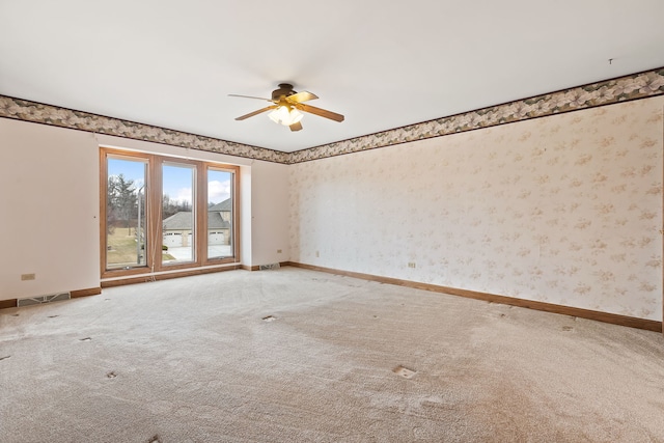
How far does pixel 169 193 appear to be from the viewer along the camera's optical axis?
18.6 feet

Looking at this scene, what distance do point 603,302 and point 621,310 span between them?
0.16m

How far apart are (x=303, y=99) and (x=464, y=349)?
9.35 feet

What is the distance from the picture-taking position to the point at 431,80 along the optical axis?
3.41m

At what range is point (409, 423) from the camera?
1.69 meters

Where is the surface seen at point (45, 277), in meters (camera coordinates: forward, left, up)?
(4.12, 3.92, -0.77)

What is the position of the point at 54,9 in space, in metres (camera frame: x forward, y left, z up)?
(2.24, 2.06, 1.57)

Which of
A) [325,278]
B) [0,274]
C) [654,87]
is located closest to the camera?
[654,87]

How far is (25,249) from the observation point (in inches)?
157

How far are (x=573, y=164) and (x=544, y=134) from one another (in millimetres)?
507

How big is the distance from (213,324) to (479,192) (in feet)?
12.8

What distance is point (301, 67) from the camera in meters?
3.08

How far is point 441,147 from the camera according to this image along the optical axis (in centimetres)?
477

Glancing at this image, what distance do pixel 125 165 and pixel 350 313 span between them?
4616 mm

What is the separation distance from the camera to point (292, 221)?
716 centimetres

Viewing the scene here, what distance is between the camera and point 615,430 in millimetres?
1647

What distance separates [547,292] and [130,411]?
14.4 ft

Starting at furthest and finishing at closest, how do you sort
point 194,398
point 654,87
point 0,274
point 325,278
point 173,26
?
point 325,278 > point 0,274 > point 654,87 > point 173,26 > point 194,398

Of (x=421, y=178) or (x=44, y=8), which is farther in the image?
(x=421, y=178)

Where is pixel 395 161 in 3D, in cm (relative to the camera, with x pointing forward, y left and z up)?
(533, -113, 106)

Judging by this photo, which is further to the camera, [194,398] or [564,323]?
[564,323]

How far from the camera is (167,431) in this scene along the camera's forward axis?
1.62 meters

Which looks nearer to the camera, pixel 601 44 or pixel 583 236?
pixel 601 44
